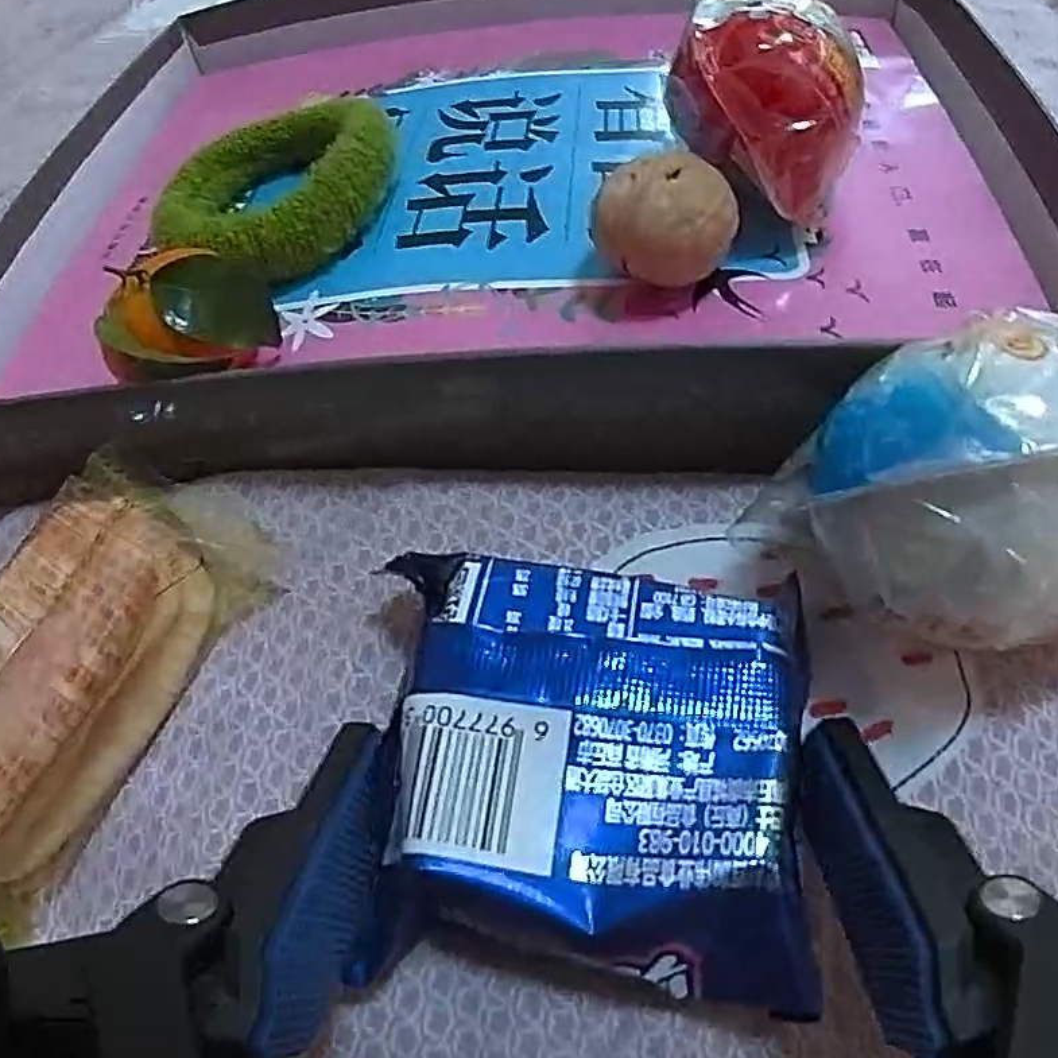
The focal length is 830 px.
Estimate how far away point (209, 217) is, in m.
0.189
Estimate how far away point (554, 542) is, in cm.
14.6
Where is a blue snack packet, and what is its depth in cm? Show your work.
Pixel: (597, 733)
Edge pixels: (396, 768), (791, 799)
Size in pixels = √((791 - 396)² + (799 - 768)²) = 396 px
Real size ≈ 5.0 cm
Distance = focal length · real size / size in pixels = 830 · 5.0 / 396 = 10.5 cm
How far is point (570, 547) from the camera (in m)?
0.146
